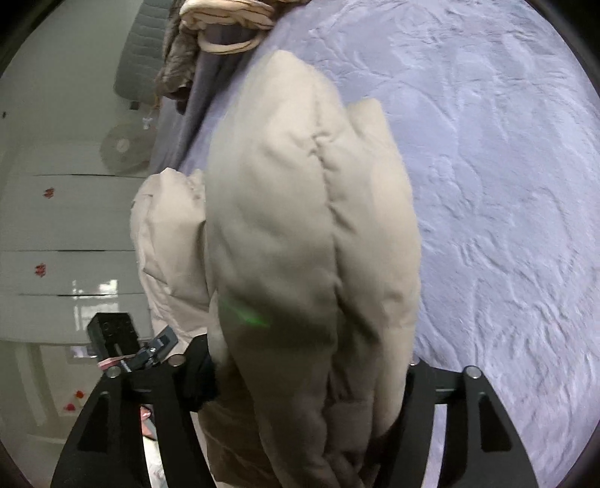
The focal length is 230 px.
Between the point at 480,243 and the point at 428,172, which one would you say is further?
the point at 428,172

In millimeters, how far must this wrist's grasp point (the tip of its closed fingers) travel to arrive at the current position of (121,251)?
1860

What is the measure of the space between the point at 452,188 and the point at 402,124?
4.9 centimetres

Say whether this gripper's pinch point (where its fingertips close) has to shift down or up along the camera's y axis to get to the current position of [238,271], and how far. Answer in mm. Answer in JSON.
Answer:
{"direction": "up", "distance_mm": 32}

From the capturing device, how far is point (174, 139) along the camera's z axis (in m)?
0.578

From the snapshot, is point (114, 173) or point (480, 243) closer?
point (480, 243)

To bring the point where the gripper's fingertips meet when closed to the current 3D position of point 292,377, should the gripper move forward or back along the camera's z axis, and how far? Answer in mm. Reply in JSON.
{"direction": "back", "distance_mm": 68}

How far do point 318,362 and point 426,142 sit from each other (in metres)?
0.115

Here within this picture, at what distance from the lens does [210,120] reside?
358mm

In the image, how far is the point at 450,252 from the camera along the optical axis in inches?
3.36

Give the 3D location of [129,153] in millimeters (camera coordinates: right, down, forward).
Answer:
(-1356, -834, 1388)

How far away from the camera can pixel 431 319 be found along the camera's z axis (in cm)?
8.9

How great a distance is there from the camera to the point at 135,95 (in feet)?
3.114

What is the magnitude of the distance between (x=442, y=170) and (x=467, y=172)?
13mm

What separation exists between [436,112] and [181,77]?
37.0 cm

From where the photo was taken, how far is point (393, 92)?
0.106 m

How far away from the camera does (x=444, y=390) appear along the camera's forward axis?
0.199 feet

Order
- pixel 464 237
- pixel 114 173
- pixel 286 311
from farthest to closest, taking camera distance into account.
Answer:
1. pixel 114 173
2. pixel 464 237
3. pixel 286 311

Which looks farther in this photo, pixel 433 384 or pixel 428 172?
pixel 428 172

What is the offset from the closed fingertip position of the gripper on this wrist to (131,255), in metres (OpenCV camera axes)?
(-1.272, -0.036, 1.333)

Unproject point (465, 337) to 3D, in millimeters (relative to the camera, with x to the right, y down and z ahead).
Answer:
(73, 35, 74)

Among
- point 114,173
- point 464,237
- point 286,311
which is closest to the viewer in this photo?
point 286,311

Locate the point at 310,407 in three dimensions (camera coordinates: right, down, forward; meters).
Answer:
(0.005, 0.048, 0.061)

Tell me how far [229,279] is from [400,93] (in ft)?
0.452

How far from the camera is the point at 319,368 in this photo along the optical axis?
61 mm

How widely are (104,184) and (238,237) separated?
6.916 ft

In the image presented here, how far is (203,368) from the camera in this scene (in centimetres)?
7.4
